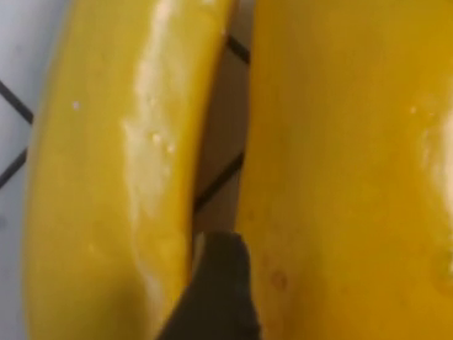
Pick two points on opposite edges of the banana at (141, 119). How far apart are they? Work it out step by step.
True size ~ 3.3 cm
Edge pixels: (44, 100), (201, 131)
Apparent size = sqrt((201 - 44)**2 + (131 - 100)**2) = 160 px
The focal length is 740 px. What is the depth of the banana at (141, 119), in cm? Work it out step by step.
Depth = focal length * true size / apparent size = 740 * 3.3 / 160 = 15.3 cm
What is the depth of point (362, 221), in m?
0.107
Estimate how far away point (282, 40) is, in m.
0.127
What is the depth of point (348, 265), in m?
0.106
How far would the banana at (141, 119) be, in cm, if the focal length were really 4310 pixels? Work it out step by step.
Depth = focal length * true size / apparent size = 4310 * 3.3 / 160 = 88.9 cm
